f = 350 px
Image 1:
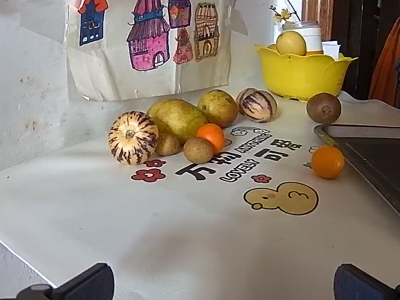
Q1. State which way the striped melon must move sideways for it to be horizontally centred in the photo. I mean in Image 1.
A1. right

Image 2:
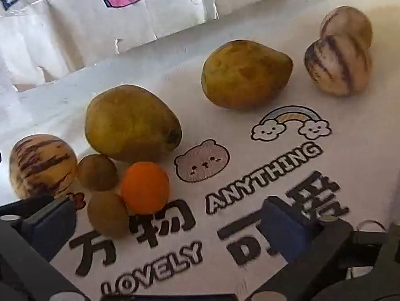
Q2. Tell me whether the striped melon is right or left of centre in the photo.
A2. left

